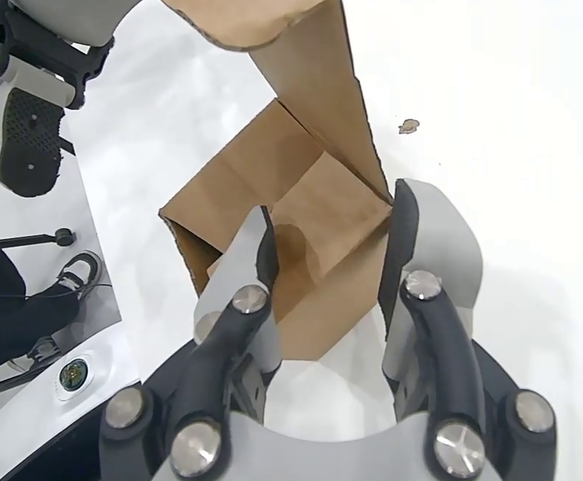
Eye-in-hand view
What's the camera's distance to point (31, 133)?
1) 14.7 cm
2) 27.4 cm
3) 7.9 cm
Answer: 1
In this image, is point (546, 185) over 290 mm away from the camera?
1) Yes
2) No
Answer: 2
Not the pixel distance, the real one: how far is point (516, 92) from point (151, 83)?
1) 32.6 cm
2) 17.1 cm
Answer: 1
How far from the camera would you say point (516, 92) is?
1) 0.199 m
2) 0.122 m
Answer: 1
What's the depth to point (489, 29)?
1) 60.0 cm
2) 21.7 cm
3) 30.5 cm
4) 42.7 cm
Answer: 2
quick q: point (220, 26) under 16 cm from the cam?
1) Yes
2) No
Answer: 1
